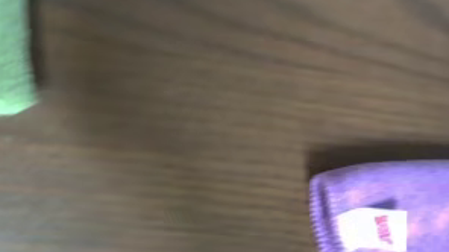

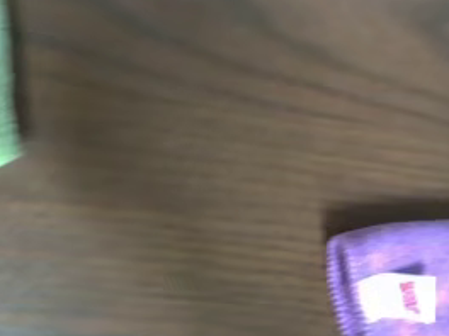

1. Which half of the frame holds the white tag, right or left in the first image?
right
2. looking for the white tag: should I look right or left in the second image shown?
right
